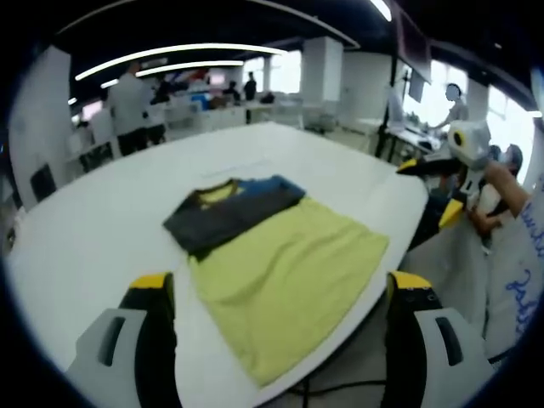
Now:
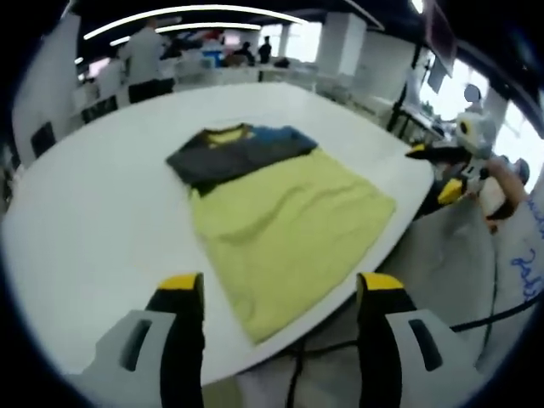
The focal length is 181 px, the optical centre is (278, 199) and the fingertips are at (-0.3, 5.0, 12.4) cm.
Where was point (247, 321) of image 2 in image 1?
[252, 369]
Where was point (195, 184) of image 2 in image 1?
[192, 252]
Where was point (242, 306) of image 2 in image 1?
[246, 358]
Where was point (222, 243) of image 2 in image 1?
[223, 307]
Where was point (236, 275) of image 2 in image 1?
[239, 333]
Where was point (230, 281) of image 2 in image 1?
[234, 339]
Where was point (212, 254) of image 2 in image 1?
[214, 316]
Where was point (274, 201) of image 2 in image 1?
[268, 259]
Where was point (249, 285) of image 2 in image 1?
[251, 340]
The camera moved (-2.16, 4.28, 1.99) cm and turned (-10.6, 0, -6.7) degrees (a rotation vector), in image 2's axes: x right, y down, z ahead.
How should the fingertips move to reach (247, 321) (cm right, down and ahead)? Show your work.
In image 1: (252, 369)
Lens distortion: too large to triangulate
Depth ≈ 16.6 cm
Right of the camera ≈ -3.4 cm
Down from the camera ≈ 13.6 cm
Offset = (right, down, depth) - fingertips = (-3.4, 13.6, 16.6) - (-0.3, 5.0, 12.4) = (-3.1, 8.6, 4.2) cm
Between the fingers? no
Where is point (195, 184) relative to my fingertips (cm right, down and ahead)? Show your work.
In image 1: (192, 252)
Lens distortion: too large to triangulate
Depth ≈ 28.3 cm
Right of the camera ≈ -14.2 cm
Down from the camera ≈ -2.5 cm
Offset = (right, down, depth) - fingertips = (-14.2, -2.5, 28.3) - (-0.3, 5.0, 12.4) = (-13.9, -7.5, 15.9) cm
Between the fingers? no
